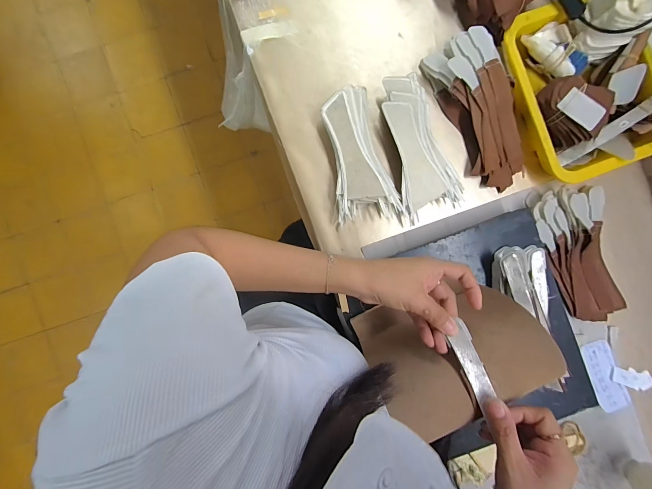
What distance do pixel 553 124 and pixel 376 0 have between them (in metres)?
0.327

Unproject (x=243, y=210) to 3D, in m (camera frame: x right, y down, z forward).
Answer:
(-0.329, -0.137, 1.203)

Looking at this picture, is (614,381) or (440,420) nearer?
(440,420)

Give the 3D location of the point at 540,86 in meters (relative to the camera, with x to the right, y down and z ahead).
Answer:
(0.329, -0.243, 0.462)

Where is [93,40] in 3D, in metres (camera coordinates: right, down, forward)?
(-0.915, -0.803, 1.185)

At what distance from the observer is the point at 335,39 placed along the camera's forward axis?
0.475m

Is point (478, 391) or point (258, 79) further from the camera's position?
point (258, 79)

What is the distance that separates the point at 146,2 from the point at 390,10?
3.977ft

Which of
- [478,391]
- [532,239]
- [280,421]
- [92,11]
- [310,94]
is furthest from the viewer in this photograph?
[92,11]

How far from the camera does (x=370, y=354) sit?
37.3cm

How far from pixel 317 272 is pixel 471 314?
0.567 feet

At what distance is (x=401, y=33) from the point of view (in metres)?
0.471

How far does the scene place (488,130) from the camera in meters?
0.446

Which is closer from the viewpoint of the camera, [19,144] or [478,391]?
[478,391]

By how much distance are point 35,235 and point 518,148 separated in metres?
1.599

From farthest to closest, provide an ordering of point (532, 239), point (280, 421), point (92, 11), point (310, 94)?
point (92, 11) → point (310, 94) → point (532, 239) → point (280, 421)

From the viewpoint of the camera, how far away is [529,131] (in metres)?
0.461

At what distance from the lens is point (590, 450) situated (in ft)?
1.557

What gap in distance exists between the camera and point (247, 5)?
0.471 meters

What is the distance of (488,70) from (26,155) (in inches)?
63.96

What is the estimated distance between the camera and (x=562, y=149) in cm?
45.1

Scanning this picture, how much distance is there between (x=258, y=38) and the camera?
1.552ft

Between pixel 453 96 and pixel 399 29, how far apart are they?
0.459 feet
